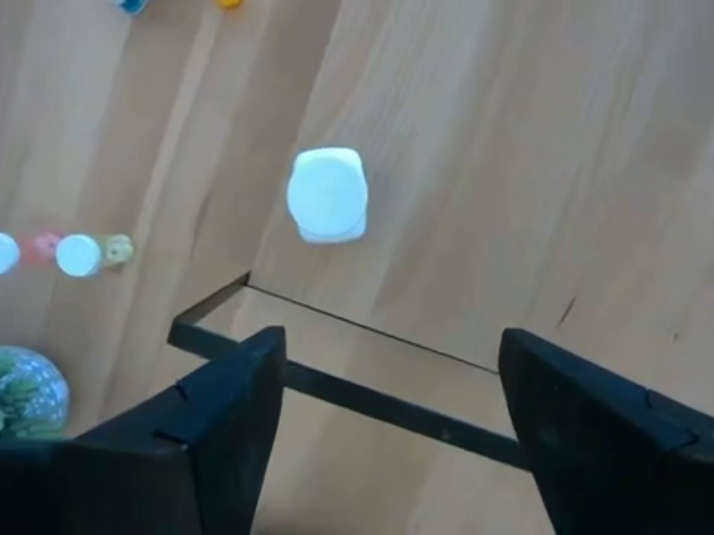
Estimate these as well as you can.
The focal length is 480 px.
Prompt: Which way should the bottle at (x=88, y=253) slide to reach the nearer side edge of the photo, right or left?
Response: left

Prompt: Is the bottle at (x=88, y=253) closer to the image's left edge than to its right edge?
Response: yes

